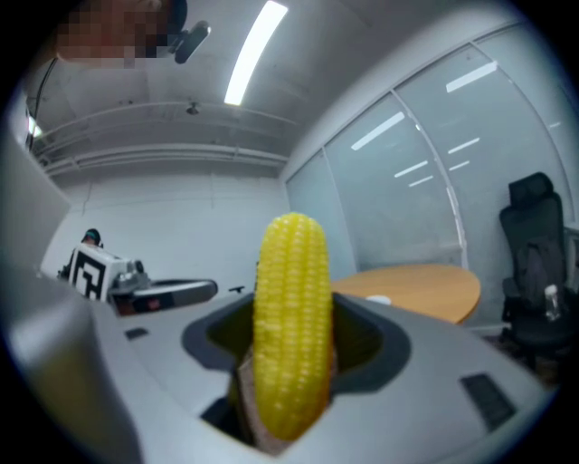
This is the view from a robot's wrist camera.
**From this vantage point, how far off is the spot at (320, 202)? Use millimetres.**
It's 1908 mm away.

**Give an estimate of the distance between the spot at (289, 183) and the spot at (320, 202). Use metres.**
approx 0.898 m

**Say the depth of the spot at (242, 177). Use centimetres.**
Maybe 250.4 cm.

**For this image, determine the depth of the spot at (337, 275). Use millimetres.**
About 1764 mm from the camera.

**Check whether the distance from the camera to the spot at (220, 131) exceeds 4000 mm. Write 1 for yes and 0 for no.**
0

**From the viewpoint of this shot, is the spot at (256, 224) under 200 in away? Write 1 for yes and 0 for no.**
1

